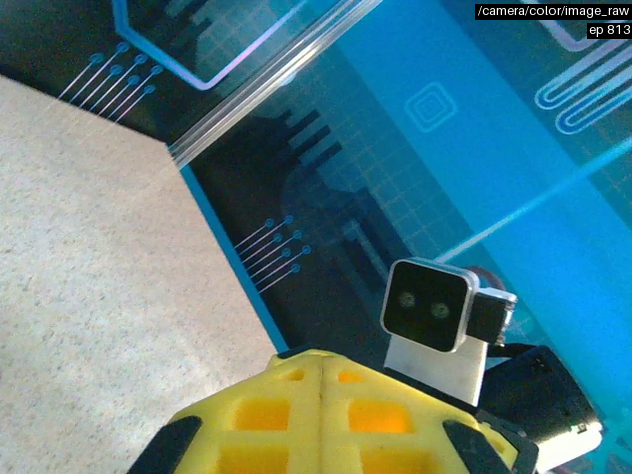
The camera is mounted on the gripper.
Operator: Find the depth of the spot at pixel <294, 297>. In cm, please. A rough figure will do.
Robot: 77
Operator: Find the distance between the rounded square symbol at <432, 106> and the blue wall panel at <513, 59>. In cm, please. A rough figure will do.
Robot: 16
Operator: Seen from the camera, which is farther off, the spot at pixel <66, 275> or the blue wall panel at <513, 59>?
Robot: blue wall panel at <513, 59>
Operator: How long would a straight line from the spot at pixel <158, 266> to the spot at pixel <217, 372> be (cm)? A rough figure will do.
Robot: 18
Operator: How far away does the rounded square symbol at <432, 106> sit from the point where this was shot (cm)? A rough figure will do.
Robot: 71
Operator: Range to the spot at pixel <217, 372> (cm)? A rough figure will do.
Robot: 53
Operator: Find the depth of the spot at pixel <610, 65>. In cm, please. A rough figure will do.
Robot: 62
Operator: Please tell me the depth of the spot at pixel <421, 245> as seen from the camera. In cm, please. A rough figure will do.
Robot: 70
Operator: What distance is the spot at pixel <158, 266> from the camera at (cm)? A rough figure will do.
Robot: 56
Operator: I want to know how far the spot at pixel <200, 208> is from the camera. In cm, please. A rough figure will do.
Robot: 82
